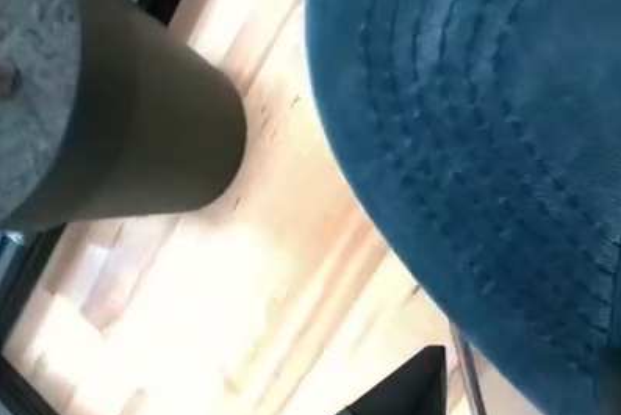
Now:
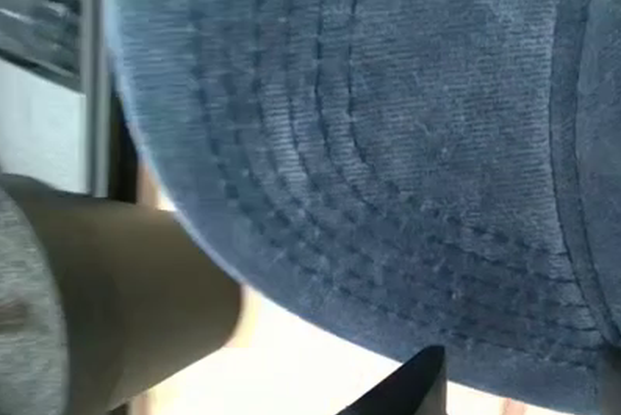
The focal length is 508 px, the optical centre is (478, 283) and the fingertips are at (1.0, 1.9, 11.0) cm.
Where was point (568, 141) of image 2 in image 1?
out of view
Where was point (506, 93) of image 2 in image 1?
out of view
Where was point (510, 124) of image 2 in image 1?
out of view
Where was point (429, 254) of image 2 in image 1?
[502, 184]
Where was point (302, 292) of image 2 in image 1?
[370, 163]
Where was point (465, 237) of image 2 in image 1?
[542, 185]
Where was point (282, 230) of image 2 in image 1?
[388, 96]
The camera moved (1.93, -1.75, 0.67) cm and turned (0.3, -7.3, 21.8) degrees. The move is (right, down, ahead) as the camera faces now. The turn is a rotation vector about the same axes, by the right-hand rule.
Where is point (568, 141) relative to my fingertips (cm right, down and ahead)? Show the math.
In image 1: out of view, so can't triangulate
Depth by eye ≈ 9.3 cm
Right of the camera = (x − centre x) × depth / focal length = (568 − 478) × 9.3 / 508 = 1.6 cm
Down from the camera = (y − centre y) × depth / focal length = (141 − 283) × 9.3 / 508 = -2.6 cm
From the fingertips = (right, down, depth) − fingertips = (1.6, -2.6, 9.3) − (1.0, 1.9, 11.0) = (0.6, -4.5, -1.7) cm
If I closed now, would that point be between the fingertips? no
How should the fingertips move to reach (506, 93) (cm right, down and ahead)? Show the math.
In image 1: out of view, so can't triangulate
Depth by eye ≈ 9.1 cm
Right of the camera = (x − centre x) × depth / focal length = (506 − 478) × 9.1 / 508 = 0.5 cm
Down from the camera = (y − centre y) × depth / focal length = (93 − 283) × 9.1 / 508 = -3.4 cm
From the fingertips = (right, down, depth) − fingertips = (0.5, -3.4, 9.1) − (1.0, 1.9, 11.0) = (-0.5, -5.3, -1.9) cm
If I closed now, would that point be between the fingertips? no
